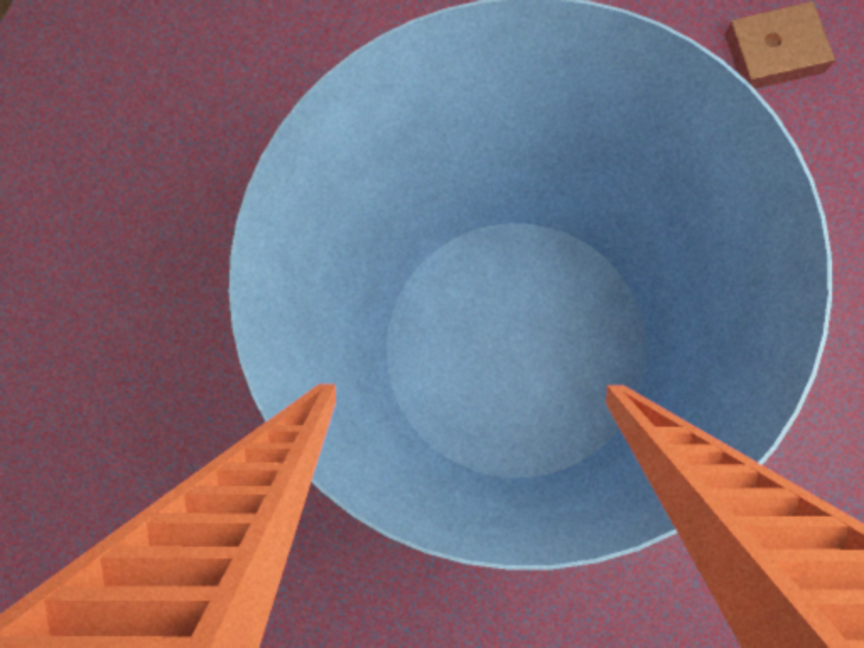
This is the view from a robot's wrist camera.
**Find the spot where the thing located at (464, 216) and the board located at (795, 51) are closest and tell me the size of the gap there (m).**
approximately 0.168 meters

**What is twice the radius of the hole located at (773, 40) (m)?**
approximately 0.012 meters

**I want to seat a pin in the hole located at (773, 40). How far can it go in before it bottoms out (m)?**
approximately 0.006 meters

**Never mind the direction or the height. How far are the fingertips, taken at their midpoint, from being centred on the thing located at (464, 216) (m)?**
approximately 0.071 meters

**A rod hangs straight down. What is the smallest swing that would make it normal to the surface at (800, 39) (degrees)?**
approximately 0°

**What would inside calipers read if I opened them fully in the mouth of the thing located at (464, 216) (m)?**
approximately 0.250 meters

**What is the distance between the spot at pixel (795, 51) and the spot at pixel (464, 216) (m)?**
approximately 0.280 meters

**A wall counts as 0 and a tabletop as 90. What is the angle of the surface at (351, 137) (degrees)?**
approximately 7°

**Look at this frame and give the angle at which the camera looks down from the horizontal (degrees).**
approximately 76°

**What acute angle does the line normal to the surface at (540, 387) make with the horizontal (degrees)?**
approximately 90°

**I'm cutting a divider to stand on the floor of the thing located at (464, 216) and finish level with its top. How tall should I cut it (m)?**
approximately 0.212 meters

